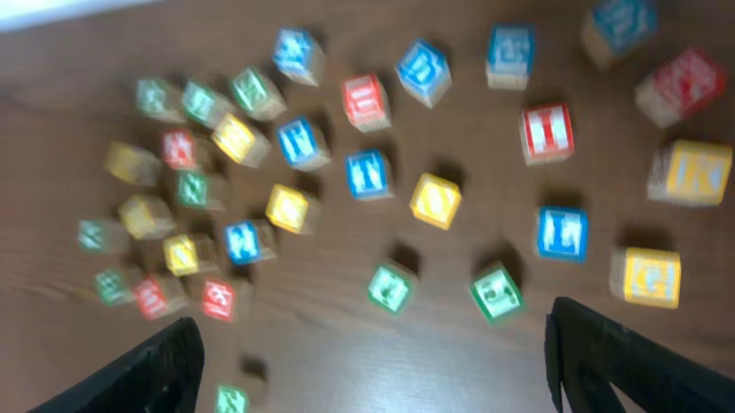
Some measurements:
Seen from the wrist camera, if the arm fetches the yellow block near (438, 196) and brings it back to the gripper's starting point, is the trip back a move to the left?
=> Yes.
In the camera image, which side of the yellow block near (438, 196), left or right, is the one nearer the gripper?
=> Left.
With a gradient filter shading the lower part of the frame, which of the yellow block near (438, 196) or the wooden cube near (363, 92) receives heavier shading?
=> The yellow block.
